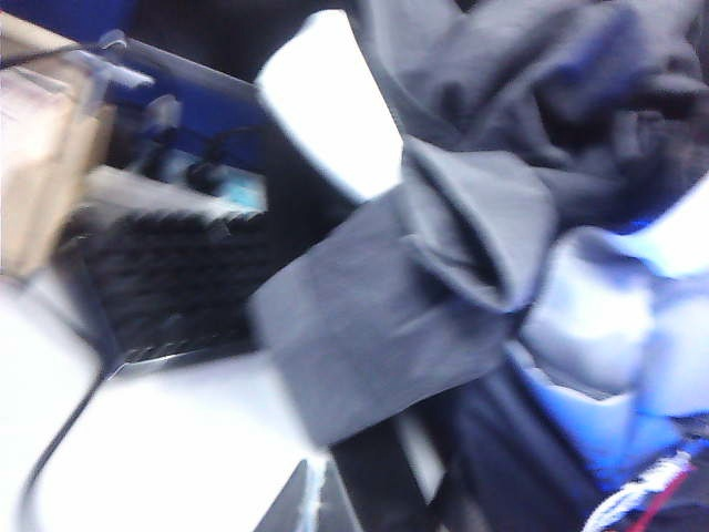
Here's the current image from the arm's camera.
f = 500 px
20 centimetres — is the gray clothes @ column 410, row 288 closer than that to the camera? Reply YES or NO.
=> NO
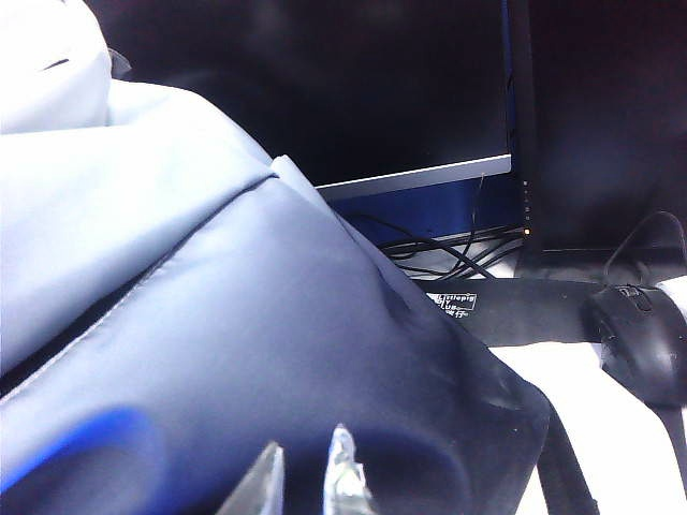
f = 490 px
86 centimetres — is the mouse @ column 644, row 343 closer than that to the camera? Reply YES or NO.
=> YES
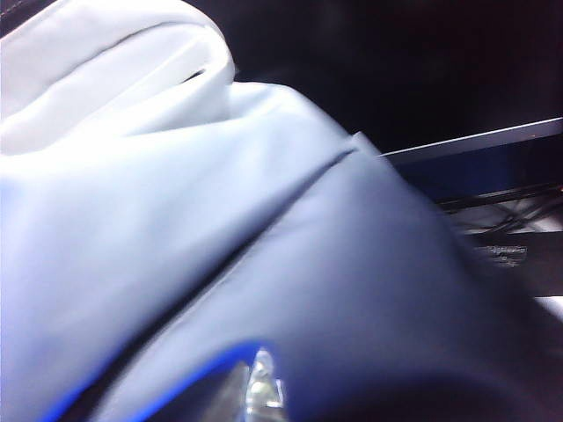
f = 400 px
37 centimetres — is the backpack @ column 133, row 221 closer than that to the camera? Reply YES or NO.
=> YES
